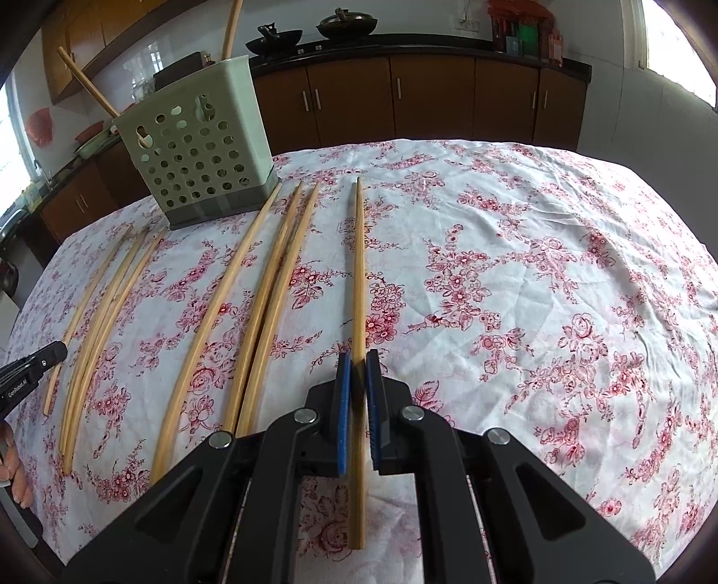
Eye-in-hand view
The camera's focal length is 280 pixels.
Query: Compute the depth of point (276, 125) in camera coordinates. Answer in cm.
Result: 114.1 centimetres
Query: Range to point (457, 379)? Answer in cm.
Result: 12.0 centimetres
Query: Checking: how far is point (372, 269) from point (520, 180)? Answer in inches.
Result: 7.9 inches
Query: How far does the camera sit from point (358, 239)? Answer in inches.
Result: 7.5 inches
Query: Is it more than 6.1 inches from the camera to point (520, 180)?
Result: yes
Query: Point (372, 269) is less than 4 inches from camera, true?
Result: no
